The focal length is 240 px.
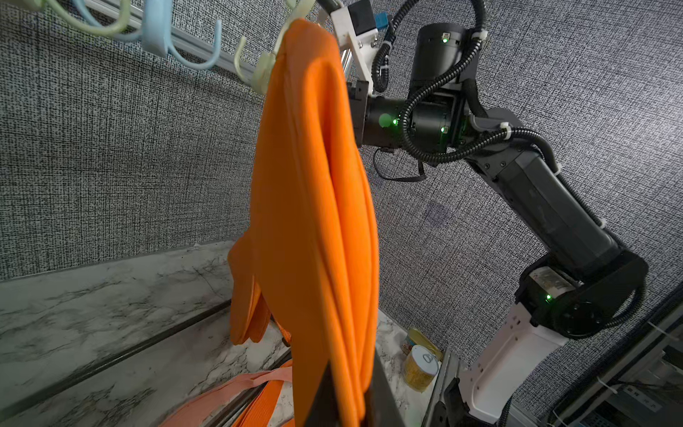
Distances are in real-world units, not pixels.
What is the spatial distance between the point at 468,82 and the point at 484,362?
1.299 feet

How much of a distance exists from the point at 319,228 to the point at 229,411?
0.464 meters

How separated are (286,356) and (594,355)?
733 mm

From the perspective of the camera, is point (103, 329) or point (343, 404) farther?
point (103, 329)

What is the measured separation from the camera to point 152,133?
50.5cm

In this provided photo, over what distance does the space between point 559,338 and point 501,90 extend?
0.554 metres

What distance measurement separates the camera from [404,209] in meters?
0.769

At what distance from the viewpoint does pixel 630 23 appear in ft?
1.628

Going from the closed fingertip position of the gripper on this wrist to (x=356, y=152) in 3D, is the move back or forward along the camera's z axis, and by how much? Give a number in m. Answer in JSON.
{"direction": "back", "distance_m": 0.019}

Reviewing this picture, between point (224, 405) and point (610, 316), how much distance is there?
0.562m

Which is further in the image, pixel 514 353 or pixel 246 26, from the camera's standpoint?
pixel 246 26

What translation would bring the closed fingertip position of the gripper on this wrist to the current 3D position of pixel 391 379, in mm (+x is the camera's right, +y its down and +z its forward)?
(102, 310, 472)

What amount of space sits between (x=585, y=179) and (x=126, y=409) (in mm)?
959

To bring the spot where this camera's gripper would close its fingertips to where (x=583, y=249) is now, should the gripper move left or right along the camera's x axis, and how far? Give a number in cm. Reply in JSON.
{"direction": "right", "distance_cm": 28.6}

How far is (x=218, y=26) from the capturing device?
1.370 feet

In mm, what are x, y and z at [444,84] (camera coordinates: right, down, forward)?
(108, -141, 270)

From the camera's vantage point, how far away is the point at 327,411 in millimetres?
62

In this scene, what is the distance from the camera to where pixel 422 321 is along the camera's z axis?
78.0 cm

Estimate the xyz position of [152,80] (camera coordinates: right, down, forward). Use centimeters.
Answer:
(-38.5, -25.1, 46.7)

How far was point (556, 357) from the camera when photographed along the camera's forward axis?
0.616m

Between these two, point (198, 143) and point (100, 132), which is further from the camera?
point (198, 143)

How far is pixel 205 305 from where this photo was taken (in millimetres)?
523

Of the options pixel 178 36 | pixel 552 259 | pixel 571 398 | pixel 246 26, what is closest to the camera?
pixel 552 259

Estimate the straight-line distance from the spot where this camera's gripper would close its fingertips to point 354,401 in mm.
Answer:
34

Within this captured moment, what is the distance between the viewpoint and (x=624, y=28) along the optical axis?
501mm

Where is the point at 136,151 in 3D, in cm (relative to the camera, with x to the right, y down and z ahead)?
(-44.6, -13.0, 50.1)

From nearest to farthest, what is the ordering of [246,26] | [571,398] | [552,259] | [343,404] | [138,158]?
[343,404] < [552,259] < [138,158] < [246,26] < [571,398]
